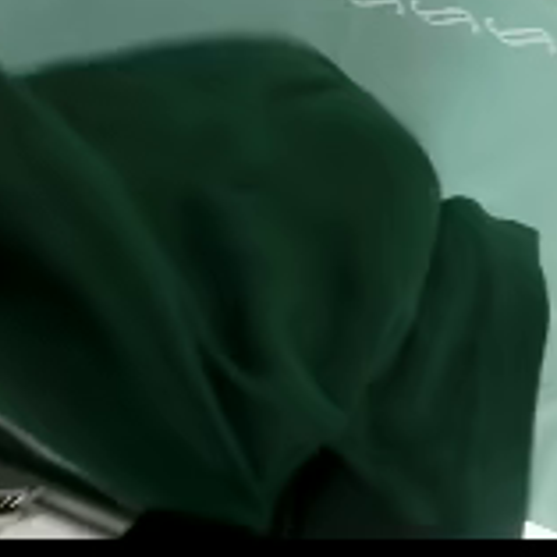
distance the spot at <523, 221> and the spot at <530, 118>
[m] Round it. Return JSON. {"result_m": 0.05}
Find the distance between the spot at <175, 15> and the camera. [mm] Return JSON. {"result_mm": 418}
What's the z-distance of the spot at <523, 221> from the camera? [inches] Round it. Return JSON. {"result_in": 15}
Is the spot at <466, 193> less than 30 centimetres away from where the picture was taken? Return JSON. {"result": false}
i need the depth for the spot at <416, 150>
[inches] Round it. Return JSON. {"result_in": 15}
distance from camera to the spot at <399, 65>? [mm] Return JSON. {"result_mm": 395}
